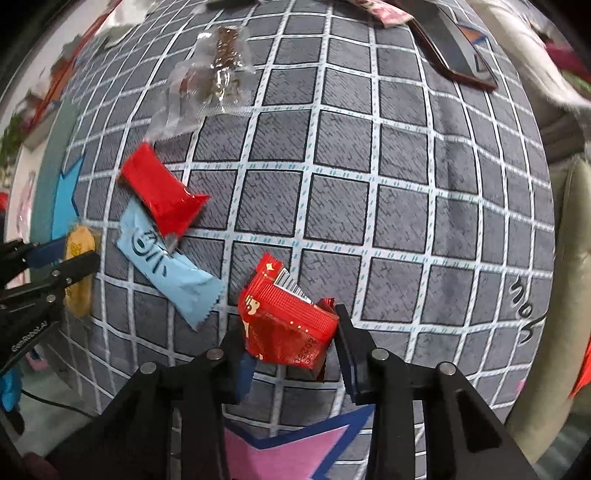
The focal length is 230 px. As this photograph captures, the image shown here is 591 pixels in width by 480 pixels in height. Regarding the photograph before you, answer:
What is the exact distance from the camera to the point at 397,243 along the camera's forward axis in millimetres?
137

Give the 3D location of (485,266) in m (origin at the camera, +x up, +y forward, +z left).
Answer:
(-0.012, 0.130, -0.143)

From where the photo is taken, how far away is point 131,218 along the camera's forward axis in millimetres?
143

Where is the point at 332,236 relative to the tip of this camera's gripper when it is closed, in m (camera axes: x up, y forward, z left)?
(0.045, 0.010, -0.020)

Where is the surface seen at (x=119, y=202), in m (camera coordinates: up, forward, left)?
(0.040, 0.145, 0.151)

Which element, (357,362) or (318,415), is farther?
(318,415)

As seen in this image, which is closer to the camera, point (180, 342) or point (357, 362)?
point (357, 362)

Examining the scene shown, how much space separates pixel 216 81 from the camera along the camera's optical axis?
0.134m

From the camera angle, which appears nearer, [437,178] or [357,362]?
[357,362]

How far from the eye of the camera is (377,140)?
13.7 centimetres

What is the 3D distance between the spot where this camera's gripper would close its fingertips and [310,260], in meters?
0.032

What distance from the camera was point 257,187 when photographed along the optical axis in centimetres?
14.0

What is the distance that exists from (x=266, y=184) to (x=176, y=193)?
2.53 inches

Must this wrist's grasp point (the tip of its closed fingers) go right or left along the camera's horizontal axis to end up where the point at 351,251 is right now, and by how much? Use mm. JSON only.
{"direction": "right", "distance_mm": 32}

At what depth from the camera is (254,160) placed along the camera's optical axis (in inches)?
5.51

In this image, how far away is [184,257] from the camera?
0.143 meters

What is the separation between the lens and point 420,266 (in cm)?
13.6

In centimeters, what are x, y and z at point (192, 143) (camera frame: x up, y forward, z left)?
(7.9, 14.2, 7.8)

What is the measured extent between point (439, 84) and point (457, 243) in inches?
5.70

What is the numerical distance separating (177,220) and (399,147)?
0.161 meters

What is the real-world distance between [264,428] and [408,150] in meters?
0.240

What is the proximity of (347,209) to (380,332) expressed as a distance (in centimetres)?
8.4

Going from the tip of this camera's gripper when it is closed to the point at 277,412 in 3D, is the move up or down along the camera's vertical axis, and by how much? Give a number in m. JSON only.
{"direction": "down", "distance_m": 0.088}

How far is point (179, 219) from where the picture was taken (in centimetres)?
13.9
